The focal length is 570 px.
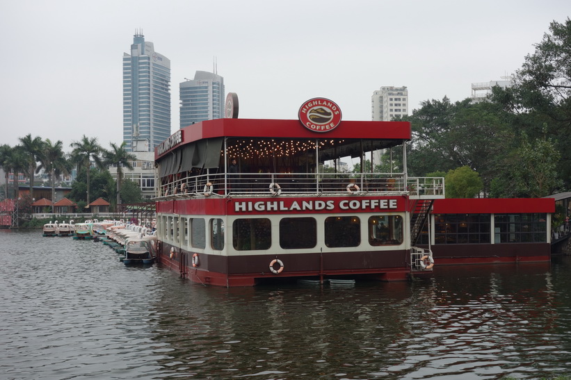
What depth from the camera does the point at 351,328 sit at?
867 inches

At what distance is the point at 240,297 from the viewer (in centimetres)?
2817

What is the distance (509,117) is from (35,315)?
50.7m

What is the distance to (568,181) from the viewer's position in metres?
63.8

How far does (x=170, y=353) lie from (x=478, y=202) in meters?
29.7

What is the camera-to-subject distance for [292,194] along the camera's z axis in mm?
30531

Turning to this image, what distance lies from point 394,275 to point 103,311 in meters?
15.7

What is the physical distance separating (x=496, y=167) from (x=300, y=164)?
3521cm

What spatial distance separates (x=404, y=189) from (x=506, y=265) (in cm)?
1436

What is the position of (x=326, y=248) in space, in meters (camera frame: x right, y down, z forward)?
(2.22, 3.16, 30.78)

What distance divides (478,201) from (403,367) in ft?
90.1

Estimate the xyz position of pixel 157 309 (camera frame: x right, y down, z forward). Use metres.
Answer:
(-5.97, 5.58, 26.58)

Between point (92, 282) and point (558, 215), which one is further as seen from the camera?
point (558, 215)

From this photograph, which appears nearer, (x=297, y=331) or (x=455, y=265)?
(x=297, y=331)

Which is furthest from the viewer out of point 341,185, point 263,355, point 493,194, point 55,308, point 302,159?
point 493,194

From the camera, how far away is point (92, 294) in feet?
104

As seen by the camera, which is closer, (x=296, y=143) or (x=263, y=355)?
(x=263, y=355)

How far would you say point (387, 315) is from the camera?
24.5 metres

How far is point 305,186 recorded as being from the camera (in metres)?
37.8

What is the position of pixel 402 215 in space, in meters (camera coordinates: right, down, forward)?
(6.51, 1.39, 31.72)

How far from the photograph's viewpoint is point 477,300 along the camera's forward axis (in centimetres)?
2784

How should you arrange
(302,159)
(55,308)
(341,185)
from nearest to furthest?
(55,308) → (341,185) → (302,159)

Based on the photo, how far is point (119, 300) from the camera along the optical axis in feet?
96.3
